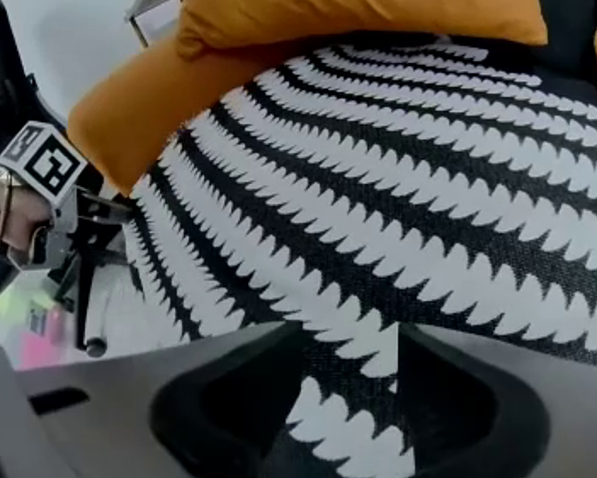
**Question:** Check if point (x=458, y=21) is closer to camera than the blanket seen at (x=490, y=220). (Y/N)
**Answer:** N

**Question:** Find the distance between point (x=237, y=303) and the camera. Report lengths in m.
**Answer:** 0.197 m

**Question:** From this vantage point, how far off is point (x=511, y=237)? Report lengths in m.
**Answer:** 0.133 m

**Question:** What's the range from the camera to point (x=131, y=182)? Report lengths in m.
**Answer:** 0.409 m

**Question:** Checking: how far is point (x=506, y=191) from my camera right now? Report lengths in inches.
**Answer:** 5.9 in

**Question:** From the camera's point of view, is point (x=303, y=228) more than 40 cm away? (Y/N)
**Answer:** N

